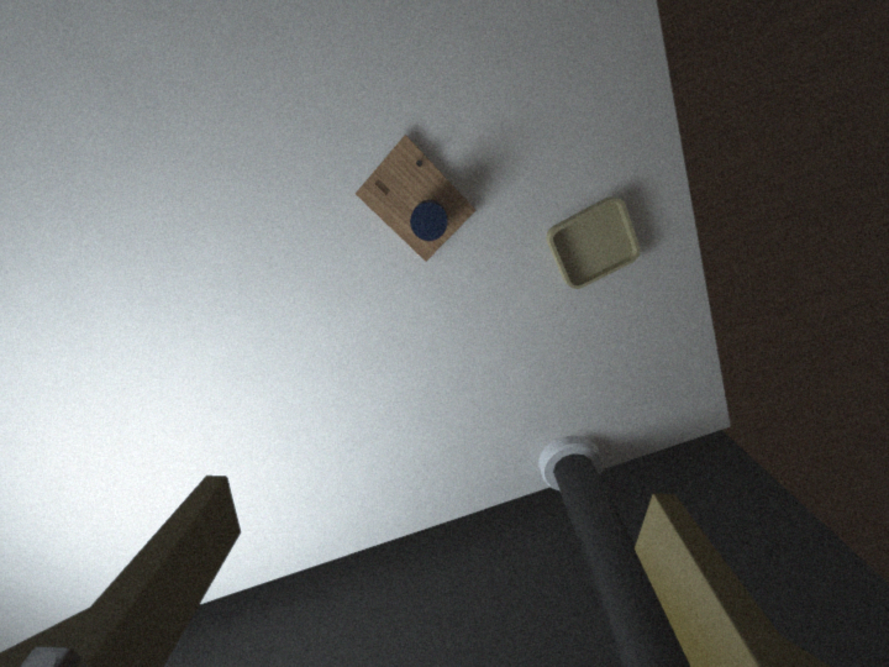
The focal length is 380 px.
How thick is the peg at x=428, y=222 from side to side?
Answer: 1.5 inches.
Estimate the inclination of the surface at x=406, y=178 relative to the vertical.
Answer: 90°.
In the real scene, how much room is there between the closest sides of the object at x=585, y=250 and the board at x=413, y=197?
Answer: 3.4 inches.
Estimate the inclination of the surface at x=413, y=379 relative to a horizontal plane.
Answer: 0°.
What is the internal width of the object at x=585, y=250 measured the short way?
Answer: 2.8 inches.
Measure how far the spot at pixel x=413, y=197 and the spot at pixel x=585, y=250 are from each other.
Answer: 8.1 inches.
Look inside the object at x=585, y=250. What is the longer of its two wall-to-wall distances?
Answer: 3.1 inches.
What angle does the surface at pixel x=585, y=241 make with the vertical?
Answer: 90°.
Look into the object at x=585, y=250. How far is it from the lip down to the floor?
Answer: 0.5 inches.
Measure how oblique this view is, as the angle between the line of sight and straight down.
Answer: 23°.
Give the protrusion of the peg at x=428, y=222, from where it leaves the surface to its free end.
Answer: 1.5 inches.
